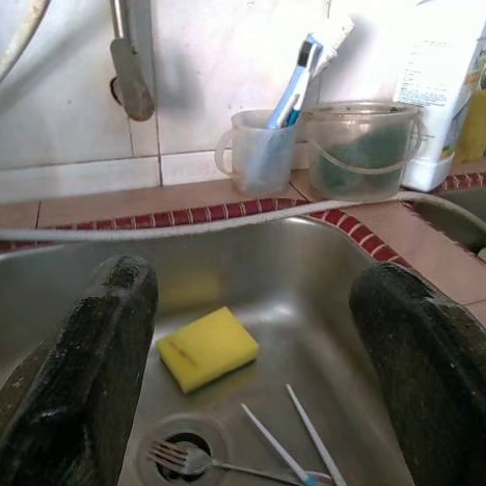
**how far away is the fork from the yellow sponge
Give it in inches.**
It's about 4.4 inches.

**Exceeds 5 inches in width: the yellow sponge? Yes or no?**
No

**Distance from camera: which is greater, the yellow sponge or the fork?**
It would be the yellow sponge.

